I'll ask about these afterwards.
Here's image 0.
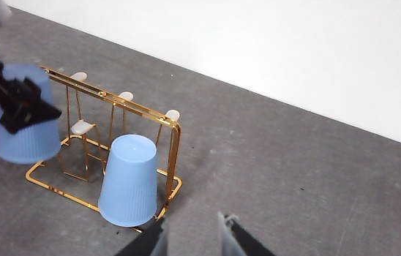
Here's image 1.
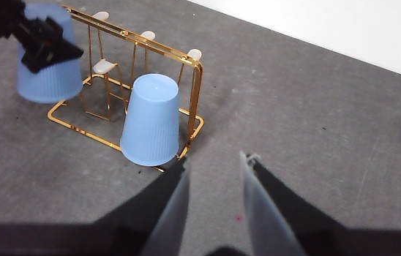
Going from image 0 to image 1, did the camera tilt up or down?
down
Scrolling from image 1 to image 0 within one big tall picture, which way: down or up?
up
